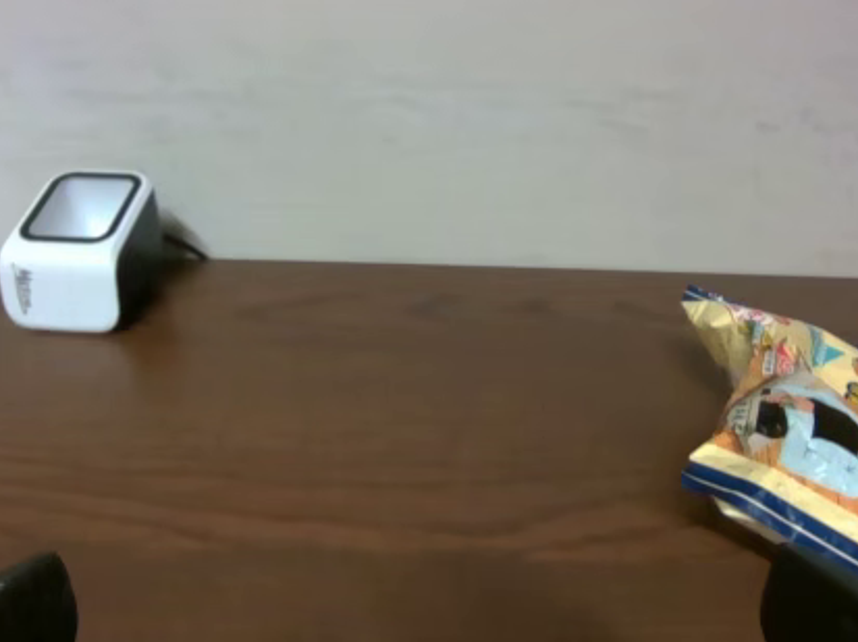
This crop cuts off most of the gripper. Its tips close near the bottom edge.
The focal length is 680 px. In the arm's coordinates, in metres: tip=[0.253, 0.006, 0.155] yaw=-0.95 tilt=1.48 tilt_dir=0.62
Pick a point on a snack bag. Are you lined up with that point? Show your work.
Snack bag: at (819, 478)
Where the gripper would land, going straight down: below the image
Gap right in the image ~ 0.169 m
Gap up in the image ~ 0.156 m
Image right, in the arm's axes = (cos(yaw), sin(yaw)) = (cos(-0.95), sin(-0.95)) = (0.582, -0.813)
Image up, in the arm's axes = (-sin(yaw), cos(yaw)) = (0.813, 0.582)
Move = gap right * image right + gap up * image up = 0.169 * (0.582, -0.813) + 0.156 * (0.813, 0.582) = (0.225, -0.047) m
Goal = tip + move = (0.253, 0.006) + (0.225, -0.047) = (0.478, -0.041) m
Distance to move = sqrt(0.225**2 + (-0.047)**2) = 0.230 m
Lined up (within 0.02 m)? 0.230 >= 0.02, so no
